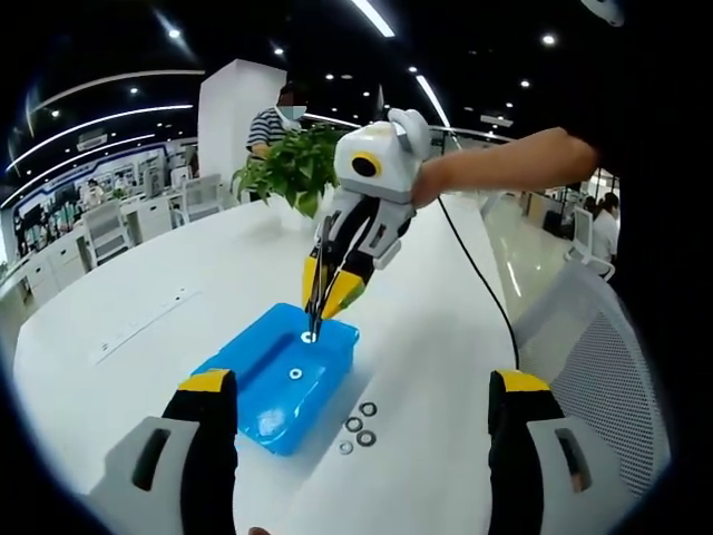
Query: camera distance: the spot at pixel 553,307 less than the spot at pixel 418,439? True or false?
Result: false
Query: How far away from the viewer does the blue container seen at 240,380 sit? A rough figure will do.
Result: about 23 cm
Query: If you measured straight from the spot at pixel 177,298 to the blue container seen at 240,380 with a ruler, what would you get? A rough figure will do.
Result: about 28 cm
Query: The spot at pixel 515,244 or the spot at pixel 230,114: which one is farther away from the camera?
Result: the spot at pixel 515,244
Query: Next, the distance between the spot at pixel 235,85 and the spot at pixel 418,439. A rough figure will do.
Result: about 377 cm
